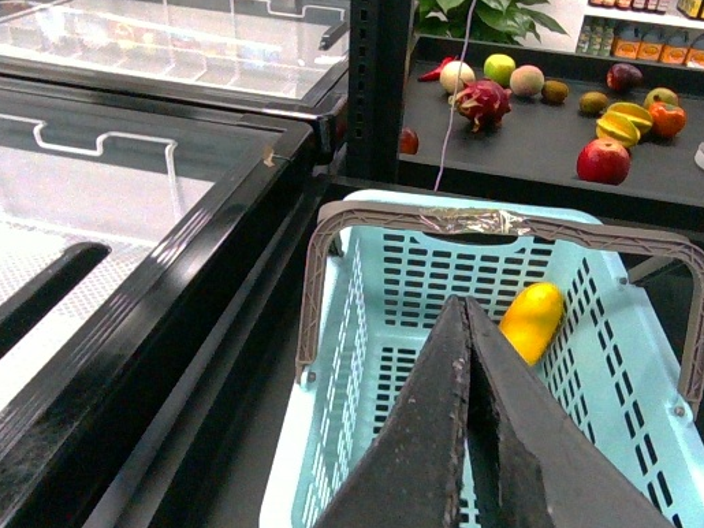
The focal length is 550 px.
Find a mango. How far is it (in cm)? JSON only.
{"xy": [532, 320], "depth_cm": 59.8}
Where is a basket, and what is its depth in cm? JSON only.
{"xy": [622, 394], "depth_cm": 45.0}
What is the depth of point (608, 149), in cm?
102.8
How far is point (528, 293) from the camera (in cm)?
60.9
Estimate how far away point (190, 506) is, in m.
0.483
